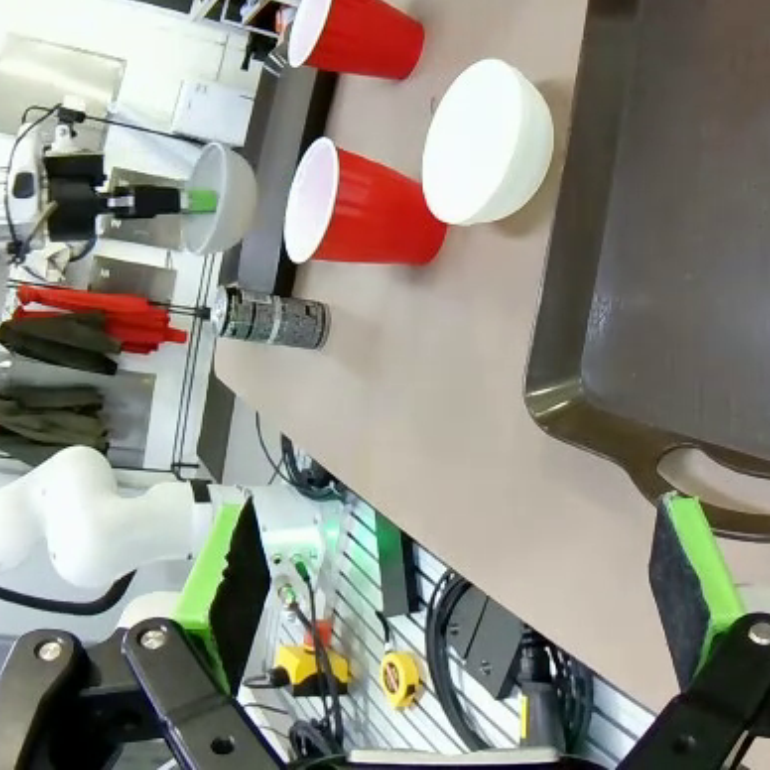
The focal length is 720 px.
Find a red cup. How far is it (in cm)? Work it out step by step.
Position in the image: (356, 213)
Edge pixels: (364, 260), (366, 158)
Size in pixels = sqrt((366 - 364)^2 + (260 - 158)^2) = 102 px
Real size: about 7.5 cm
Depth = focal length * real size / size in pixels = 720 * 7.5 / 102 = 52.9 cm
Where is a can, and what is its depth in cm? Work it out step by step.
Position in the image: (243, 314)
Edge pixels: (210, 309), (328, 327)
Size in pixels = sqrt((328 - 210)^2 + (327 - 309)^2) = 119 px
Real size: about 12.2 cm
Depth = focal length * real size / size in pixels = 720 * 12.2 / 119 = 73.8 cm
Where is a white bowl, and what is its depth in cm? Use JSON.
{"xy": [489, 143], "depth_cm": 44.1}
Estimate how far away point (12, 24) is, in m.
2.947
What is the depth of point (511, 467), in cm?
45.3
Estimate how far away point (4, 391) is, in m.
3.346
